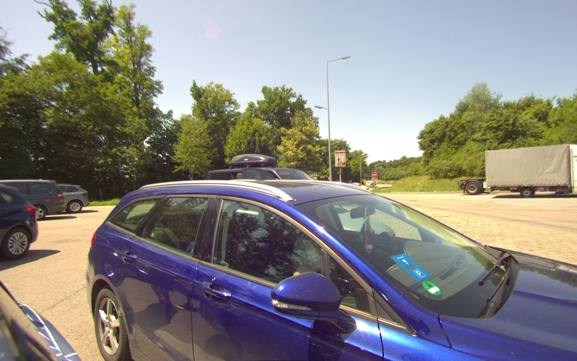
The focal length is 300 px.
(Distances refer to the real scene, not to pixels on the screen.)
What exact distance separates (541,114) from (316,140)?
3368 cm

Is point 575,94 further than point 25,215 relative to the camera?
Yes

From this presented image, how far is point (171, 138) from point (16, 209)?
36.7 m

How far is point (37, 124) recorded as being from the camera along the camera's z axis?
2690 centimetres

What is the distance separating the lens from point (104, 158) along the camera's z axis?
27188 millimetres

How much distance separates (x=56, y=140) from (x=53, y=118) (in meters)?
1.96

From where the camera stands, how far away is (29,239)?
6.32 metres

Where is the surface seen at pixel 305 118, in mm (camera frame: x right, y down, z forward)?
(1755, -4869, 24779)

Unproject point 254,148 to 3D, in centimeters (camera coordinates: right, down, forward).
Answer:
(-340, -347, 3481)

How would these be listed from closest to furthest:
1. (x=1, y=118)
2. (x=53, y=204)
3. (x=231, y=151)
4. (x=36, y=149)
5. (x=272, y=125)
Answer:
(x=53, y=204) < (x=1, y=118) < (x=36, y=149) < (x=231, y=151) < (x=272, y=125)

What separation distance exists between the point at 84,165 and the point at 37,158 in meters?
3.46

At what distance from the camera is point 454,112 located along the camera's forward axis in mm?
58802

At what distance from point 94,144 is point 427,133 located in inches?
1784

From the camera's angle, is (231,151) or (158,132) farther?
(158,132)

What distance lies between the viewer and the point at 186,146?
3199 centimetres

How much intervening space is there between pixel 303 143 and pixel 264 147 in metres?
11.7

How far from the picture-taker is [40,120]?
2646cm

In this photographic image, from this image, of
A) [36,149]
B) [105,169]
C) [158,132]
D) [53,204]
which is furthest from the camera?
[158,132]

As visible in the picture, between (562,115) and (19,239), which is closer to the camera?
(19,239)

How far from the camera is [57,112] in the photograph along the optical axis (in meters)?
25.2

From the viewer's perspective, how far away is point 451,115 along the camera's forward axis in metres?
49.2

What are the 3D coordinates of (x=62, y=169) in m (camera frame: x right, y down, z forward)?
(-19.12, -0.82, 25.91)

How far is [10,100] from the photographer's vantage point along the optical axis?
2200 cm
